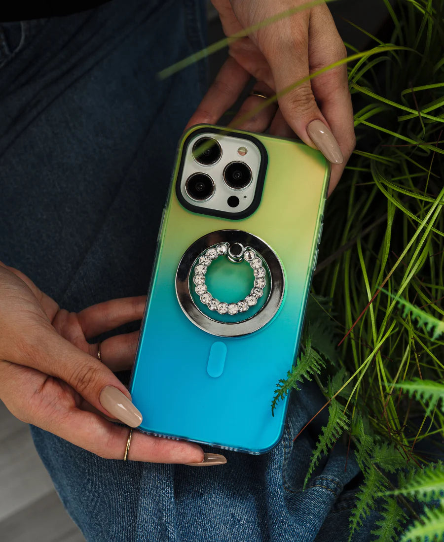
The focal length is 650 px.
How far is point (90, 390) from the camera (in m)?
0.32
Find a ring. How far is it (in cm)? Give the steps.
Location: (234, 254)
Opposite edges: (175, 281), (285, 284)
Size in the image = √((285 - 175)² + (284 - 281)²) = 110 px
True size ≈ 5.9 cm
Distance = focal length × true size / size in the image = 650 × 5.9 / 110 = 34.9 cm
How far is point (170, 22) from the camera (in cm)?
43.5
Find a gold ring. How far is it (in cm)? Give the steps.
Location: (128, 445)
Opposite edges: (125, 460), (131, 427)
Size in the image = √((131 - 125)² + (460 - 427)²) = 34 px
True size ≈ 1.7 cm
Distance = focal length × true size / size in the image = 650 × 1.7 / 34 = 32.5 cm
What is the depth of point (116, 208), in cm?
40.8
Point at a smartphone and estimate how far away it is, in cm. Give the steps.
Location: (230, 287)
Opposite edges: (200, 442), (257, 135)
Size in the image = √((257 - 200)² + (442 - 135)²) = 312 px
True size ≈ 16.6 cm
Distance = focal length × true size / size in the image = 650 × 16.6 / 312 = 34.6 cm
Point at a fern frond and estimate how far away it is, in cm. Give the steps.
Location: (328, 434)
Opposite edges: (304, 488), (341, 405)
Size in the image = √((341 - 304)² + (488 - 405)²) = 91 px
True size ≈ 4.1 cm
Distance = focal length × true size / size in the image = 650 × 4.1 / 91 = 29.3 cm
